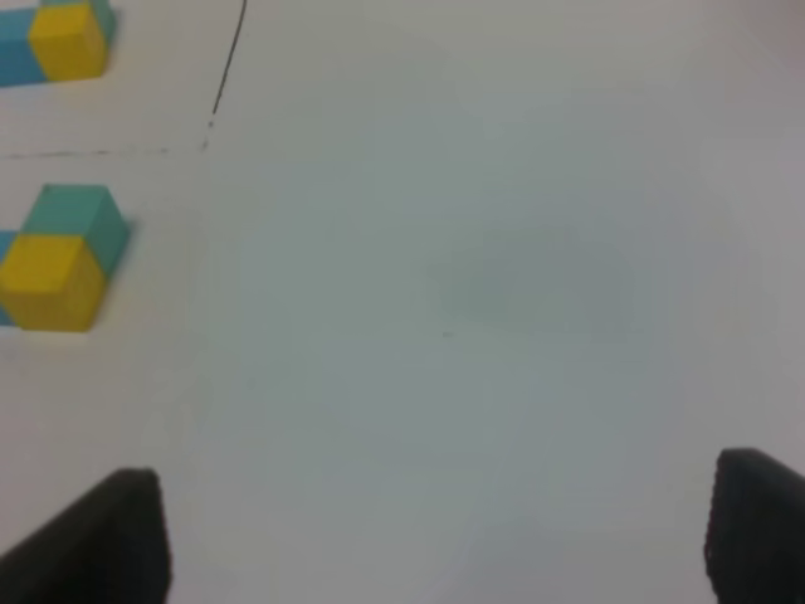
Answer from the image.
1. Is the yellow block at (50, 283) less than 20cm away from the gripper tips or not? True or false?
false
